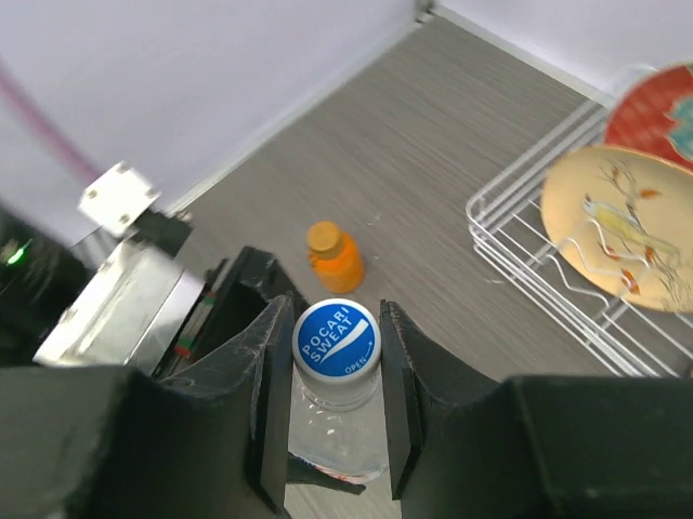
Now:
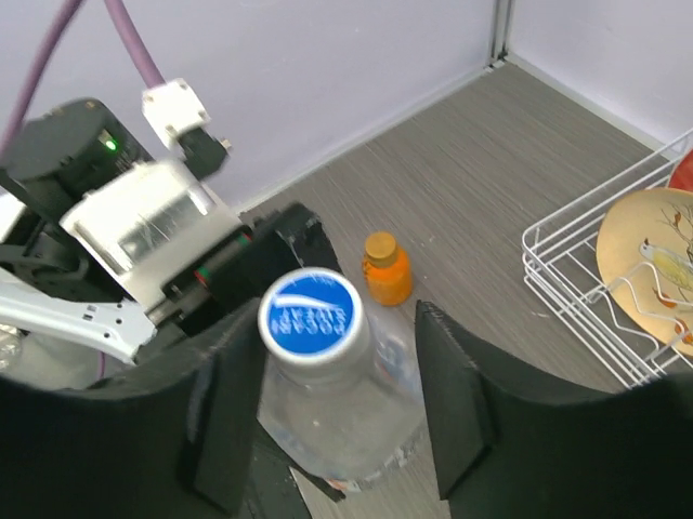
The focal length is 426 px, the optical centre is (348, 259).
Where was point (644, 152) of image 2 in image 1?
[579, 100]
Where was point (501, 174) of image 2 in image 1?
[441, 139]
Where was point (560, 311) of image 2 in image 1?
[512, 277]
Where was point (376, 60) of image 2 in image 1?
[296, 28]
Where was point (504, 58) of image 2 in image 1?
[430, 11]
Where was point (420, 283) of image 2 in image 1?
[372, 265]
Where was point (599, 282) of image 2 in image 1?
[547, 242]
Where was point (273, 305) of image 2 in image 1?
moved
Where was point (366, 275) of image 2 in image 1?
[314, 267]
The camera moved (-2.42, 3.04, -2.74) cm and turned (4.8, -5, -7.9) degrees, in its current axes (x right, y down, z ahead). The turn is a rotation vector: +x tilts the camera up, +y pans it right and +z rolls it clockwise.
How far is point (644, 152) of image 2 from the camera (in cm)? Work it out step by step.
In image 1: (579, 100)
Lens distortion: small
Corrected for the turn = (579, 100) rotated by (-4.8, 5, 7.9) degrees = (641, 168)
Parallax in y = 168 - 152 = 16 px
Pixels from centre = 168 - 259 = -91 px
Depth = (focal length * move down - pixels from centre * move ahead) / parallax = (426 * 3.04 - (-91) * (-2.74)) / 16 = (1295.04 - 249.34) / 16 = 1045.7 / 16 = 65.4 cm
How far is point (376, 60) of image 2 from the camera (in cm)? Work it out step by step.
In image 1: (296, 28)
Lens distortion: small
Corrected for the turn = (296, 28) rotated by (-4.8, 5, 7.9) degrees = (363, 71)
Parallax in x = 363 - 376 = -13 px
Pixels from centre = 363 - 348 = 15 px
Depth = (focal length * move right - pixels from centre * move ahead) / parallax = (426 * (-2.42) - 15 * (-2.74)) / (-13) = (-1030.92 - (-41.1)) / (-13) = -989.82 / (-13) = 76.1 cm
